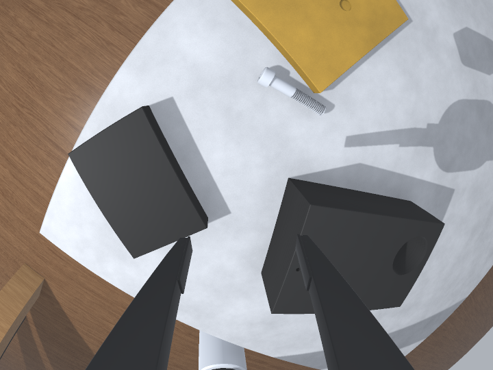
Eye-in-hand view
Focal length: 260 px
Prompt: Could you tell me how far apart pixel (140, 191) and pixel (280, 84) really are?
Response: 0.17 m

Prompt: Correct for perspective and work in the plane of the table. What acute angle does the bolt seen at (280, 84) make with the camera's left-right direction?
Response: 28°

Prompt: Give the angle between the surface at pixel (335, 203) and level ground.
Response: 90°

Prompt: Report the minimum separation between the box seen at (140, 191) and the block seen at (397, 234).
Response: 0.08 m

